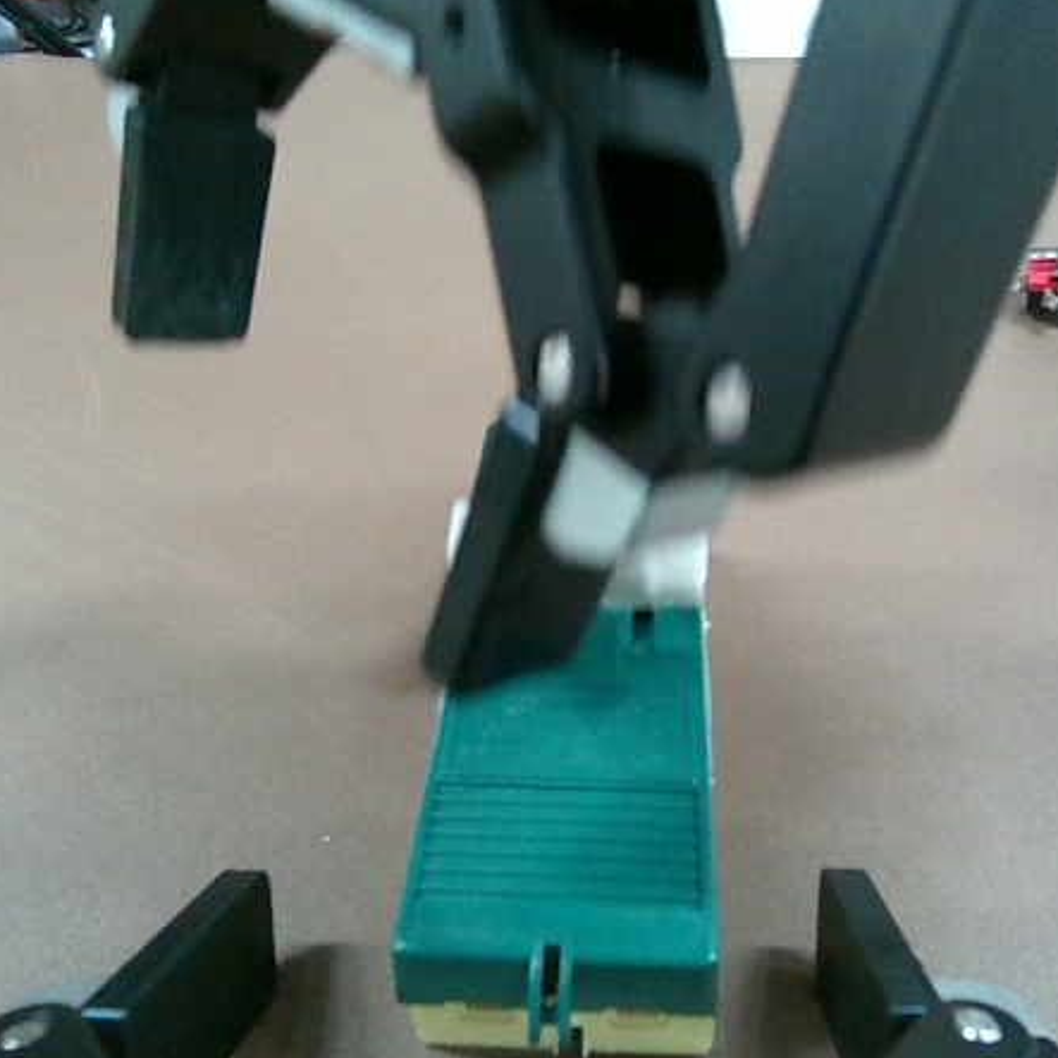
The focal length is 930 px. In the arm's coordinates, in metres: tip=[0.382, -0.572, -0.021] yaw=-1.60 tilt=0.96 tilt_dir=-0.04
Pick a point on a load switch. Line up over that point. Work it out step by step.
Load switch: at (562, 841)
Going straight down, the gripper lands at: (546, 923)
Offset right in the picture ≈ 0.004 m
Offset up in the picture ≈ -0.011 m (as if seen from straight overhead; perspective puts the point's pixel above the landing spot)
Picture right, in the arm's axes = (cos(yaw), sin(yaw)) = (cos(-1.60), sin(-1.60)) = (-0.029, -1.000)
Picture up, in the arm's axes = (-sin(yaw), cos(yaw)) = (1.000, -0.029)
Move = offset right × picture right + offset up × picture up = 0.004 × (-0.029, -1.000) + (-0.011) × (1.000, -0.029) = (-0.011, -0.004) m
Goal = tip + move = (0.382, -0.572) + (-0.011, -0.004) = (0.371, -0.576) m
Distance to move = √((-0.011)² + (-0.004)²) = 0.012 m
Lined up before moving (within 0.02 m)? 0.012 < 0.02, so yes
